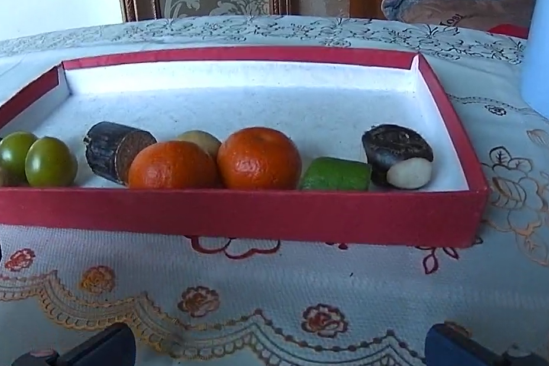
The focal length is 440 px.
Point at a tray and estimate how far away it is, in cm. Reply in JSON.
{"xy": [323, 97], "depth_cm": 32.1}
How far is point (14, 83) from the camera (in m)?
0.425
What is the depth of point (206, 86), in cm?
34.7
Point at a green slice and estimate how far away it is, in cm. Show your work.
Position in the image: (333, 174)
Endpoints: (305, 173), (369, 175)
Apparent size = sqrt((369 - 305)^2 + (175 - 173)^2) = 64 px
Actual size ≈ 2.9 cm
Distance = focal length * actual size / apparent size = 440 * 2.9 / 64 = 19.9 cm
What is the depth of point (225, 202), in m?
0.189
